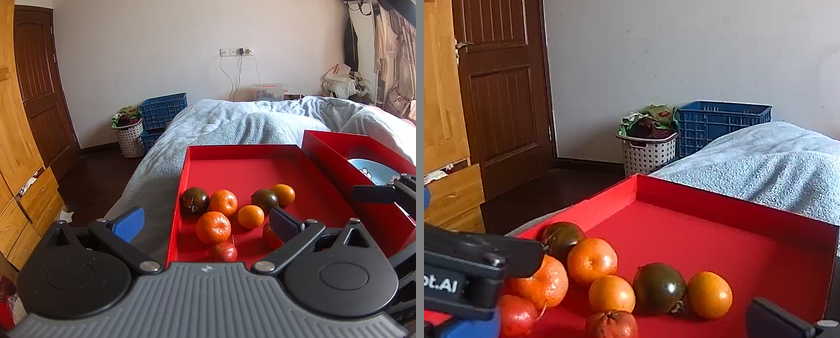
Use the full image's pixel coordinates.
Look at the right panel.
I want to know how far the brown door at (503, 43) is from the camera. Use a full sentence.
The range from the camera to the brown door at (503, 43) is 230.4 centimeters.

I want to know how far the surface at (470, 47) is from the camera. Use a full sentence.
The range from the camera to the surface at (470, 47) is 208.2 centimeters.

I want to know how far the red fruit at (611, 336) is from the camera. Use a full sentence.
The range from the camera to the red fruit at (611, 336) is 21.3 centimeters.

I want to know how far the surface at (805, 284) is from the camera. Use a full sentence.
The range from the camera to the surface at (805, 284) is 30.6 centimeters.

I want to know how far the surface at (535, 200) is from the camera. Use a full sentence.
The range from the camera to the surface at (535, 200) is 226.5 centimeters.

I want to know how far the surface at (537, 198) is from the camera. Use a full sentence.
The range from the camera to the surface at (537, 198) is 228.8 centimeters.

